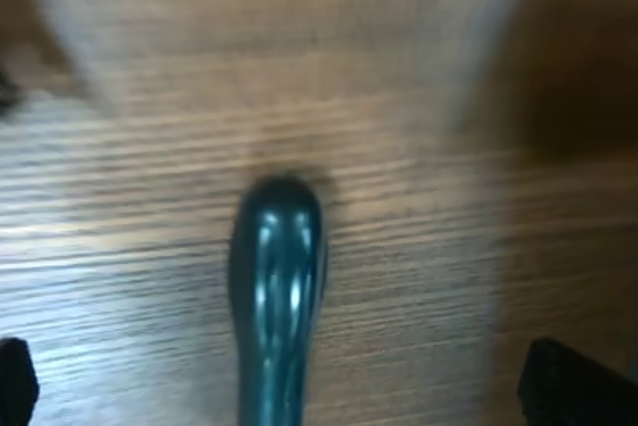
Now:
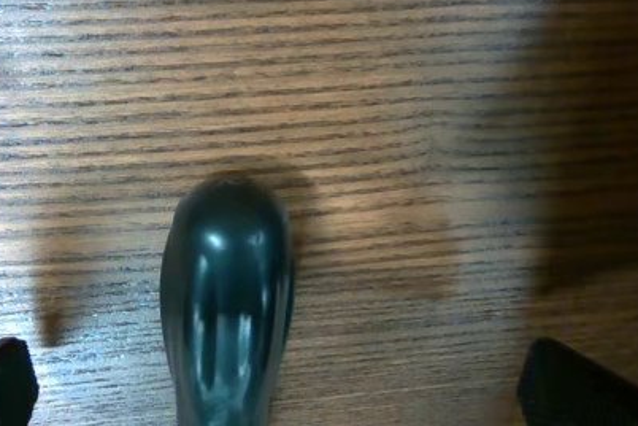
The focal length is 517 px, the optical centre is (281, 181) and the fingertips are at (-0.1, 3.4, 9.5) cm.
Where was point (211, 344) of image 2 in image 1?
[270, 312]
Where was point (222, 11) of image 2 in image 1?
[266, 54]
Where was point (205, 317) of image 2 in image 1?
[265, 285]
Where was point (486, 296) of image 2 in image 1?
[471, 265]
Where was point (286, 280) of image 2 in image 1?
[322, 256]
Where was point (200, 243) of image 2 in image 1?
[261, 223]
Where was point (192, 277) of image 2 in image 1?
[255, 251]
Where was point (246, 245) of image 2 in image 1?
[295, 224]
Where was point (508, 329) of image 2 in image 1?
[491, 293]
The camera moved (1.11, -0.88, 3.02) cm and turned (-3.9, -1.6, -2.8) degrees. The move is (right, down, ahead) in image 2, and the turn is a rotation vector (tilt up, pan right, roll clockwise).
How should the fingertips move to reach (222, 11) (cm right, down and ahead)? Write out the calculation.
In image 1: (266, 54)
Lens distortion: small
Corrected for the turn = (266, 54) rotated by (3.9, 1.6, 2.8) degrees = (288, 16)
Shift in x = 288 - 222 = 66 px
Pixels from centre = 288 - 281 = 7 px
Depth = (focal length * move right - pixels from centre * move ahead) / shift = (517 * 1.11 - 7 * 3.02) / 66 = (573.87 - 21.14) / 66 = 552.73 / 66 = 8.4 cm
Right of the camera = (x - centre x) * depth / focal length = (222 - 281) * 8.4 / 517 = -1.0 cm
Down from the camera = (y - centre y) * depth / focal length = (11 - 181) * 8.4 / 517 = -2.8 cm
From the fingertips = (right, down, depth) - fingertips = (-1.0, -2.8, 8.4) - (-0.1, 3.4, 9.5) = (-0.9, -6.2, -1.1) cm
Between the fingers? no
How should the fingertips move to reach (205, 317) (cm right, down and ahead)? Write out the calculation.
In image 1: (265, 285)
Lens distortion: small
Corrected for the turn = (265, 285) rotated by (3.9, 1.6, 2.8) degrees = (275, 248)
Shift in x = 275 - 205 = 70 px
Pixels from centre = 275 - 281 = -6 px
Depth = (focal length * move right - pixels from centre * move ahead) / shift = (517 * 1.11 - (-6) * 3.02) / 70 = (573.87 - (-18.12)) / 70 = 591.99 / 70 = 8.5 cm
Right of the camera = (x - centre x) * depth / focal length = (205 - 281) * 8.5 / 517 = -1.2 cm
Down from the camera = (y - centre y) * depth / focal length = (317 - 181) * 8.5 / 517 = 2.2 cm
From the fingertips = (right, down, depth) - fingertips = (-1.2, 2.2, 8.5) - (-0.1, 3.4, 9.5) = (-1.1, -1.2, -1.0) cm
Between the fingers? maybe
